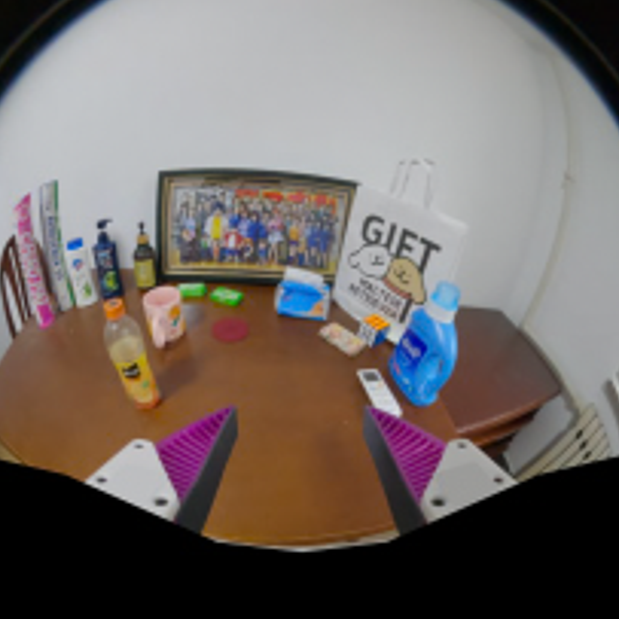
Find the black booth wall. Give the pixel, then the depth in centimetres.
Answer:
The camera can't see the black booth wall from here.
How far from the camera would you say the white gift bag is in centimetres? Tell me briefly.
Answer:
I'd estimate 60.4 cm.
Let me know the depth of the surface at 333,434. [centimetres] Tell me briefly.
Answer:
42.7 cm.
Find the pink cup. Give the pixel, then the depth in centimetres.
Answer:
169,312, 52.2 cm
From the round wooden table near 266,428, how far is the surface at 376,120 in centimetres? Tell me briefly.
Answer:
Roughly 90.5 cm in a straight line.
How far is the orange bottle near 132,355 from where the picture was taken in centimetres? Tell me briefly.
Answer:
Looks like 32.5 cm.
